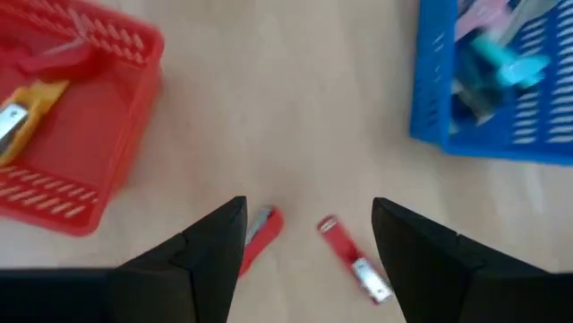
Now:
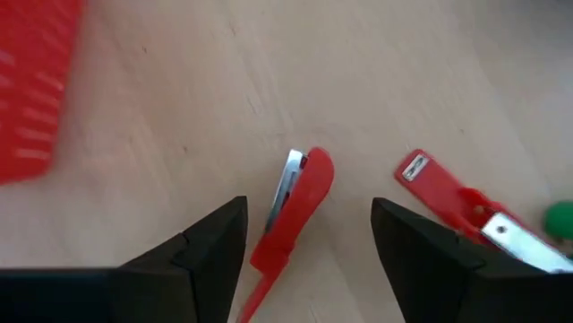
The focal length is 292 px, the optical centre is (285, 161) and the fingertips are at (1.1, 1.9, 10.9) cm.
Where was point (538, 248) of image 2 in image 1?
[375, 278]
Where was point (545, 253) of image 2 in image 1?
[376, 281]
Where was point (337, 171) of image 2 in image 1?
[286, 223]
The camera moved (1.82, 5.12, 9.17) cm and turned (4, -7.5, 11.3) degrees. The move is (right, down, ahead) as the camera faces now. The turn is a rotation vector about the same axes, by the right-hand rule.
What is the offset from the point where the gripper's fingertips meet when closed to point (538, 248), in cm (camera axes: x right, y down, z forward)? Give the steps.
Same point in image 1: (375, 278)
Lens distortion: small
Corrected for the turn = (375, 278) rotated by (-4, 7.5, -11.3) degrees = (448, 284)
Shift in x = 448 − 538 = -90 px
Pixels from centre = 448 − 285 = 163 px
Depth = (focal length × move right − pixels from centre × move ahead) ÷ shift = (292 × 1.82 − 163 × 9.17) ÷ (-90) = (531.44 − 1494.71) ÷ (-90) = -963.27 ÷ (-90) = 10.7 cm
Right of the camera = (x − centre x) × depth ÷ focal length = (538 − 285) × 10.7 ÷ 292 = 9.3 cm
Down from the camera = (y − centre y) × depth ÷ focal length = (248 − 161) × 10.7 ÷ 292 = 3.2 cm
From the fingertips = (right, down, depth) − fingertips = (9.3, 3.2, 10.7) − (1.1, 1.9, 10.9) = (8.2, 1.3, -0.2) cm
Between the fingers? no
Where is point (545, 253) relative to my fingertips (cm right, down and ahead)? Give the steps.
Same point in image 1: (376, 281)
Lens distortion: small
Corrected for the turn = (376, 281) rotated by (-4, 7.5, -11.3) degrees = (450, 287)
Shift in x = 450 − 545 = -95 px
Pixels from centre = 450 − 285 = 165 px
Depth = (focal length × move right − pixels from centre × move ahead) ÷ shift = (292 × 1.82 − 165 × 9.17) ÷ (-95) = (531.44 − 1513.05) ÷ (-95) = -981.61 ÷ (-95) = 10.3 cm
Right of the camera = (x − centre x) × depth ÷ focal length = (545 − 285) × 10.3 ÷ 292 = 9.2 cm
Down from the camera = (y − centre y) × depth ÷ focal length = (253 − 161) × 10.3 ÷ 292 = 3.2 cm
From the fingertips = (right, down, depth) − fingertips = (9.2, 3.2, 10.3) − (1.1, 1.9, 10.9) = (8.1, 1.3, -0.6) cm
Between the fingers? no
